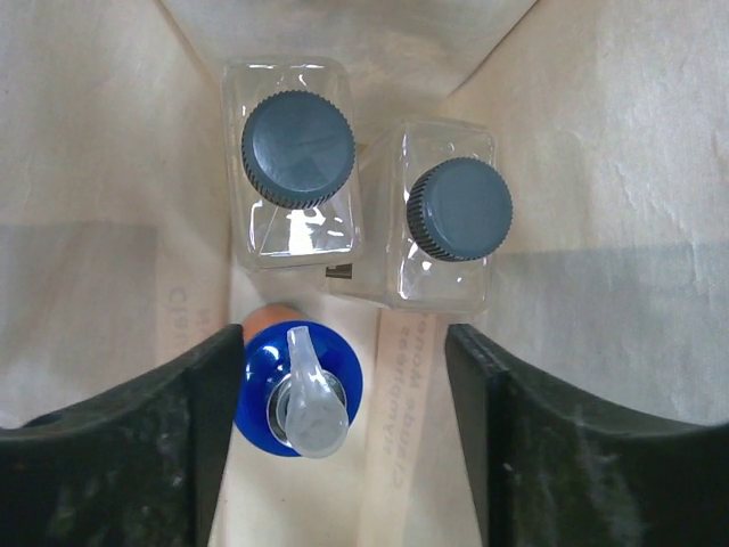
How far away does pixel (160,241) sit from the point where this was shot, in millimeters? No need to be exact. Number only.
215

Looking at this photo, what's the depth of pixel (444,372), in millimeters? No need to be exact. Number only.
236

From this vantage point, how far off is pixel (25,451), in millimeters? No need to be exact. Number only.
50

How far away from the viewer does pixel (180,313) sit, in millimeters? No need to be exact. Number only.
247

